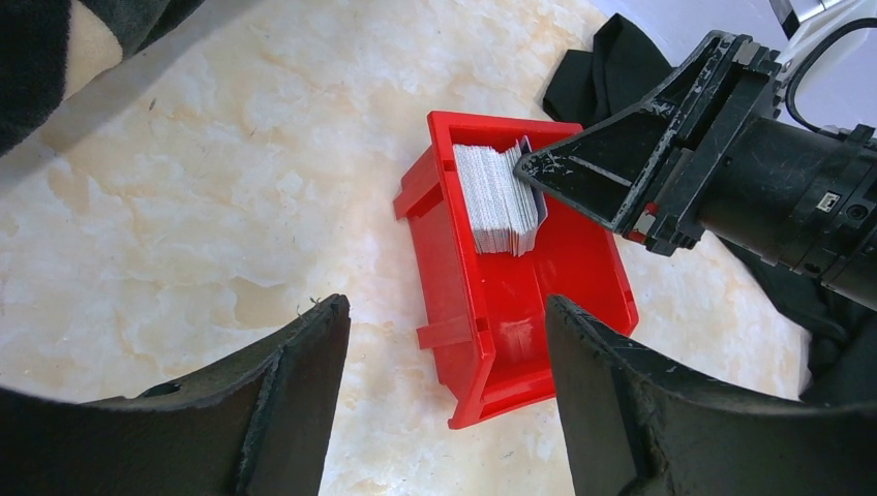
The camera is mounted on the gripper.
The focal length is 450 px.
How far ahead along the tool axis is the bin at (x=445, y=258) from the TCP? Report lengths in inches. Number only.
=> 3.4
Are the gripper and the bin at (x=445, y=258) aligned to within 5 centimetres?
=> Nope.
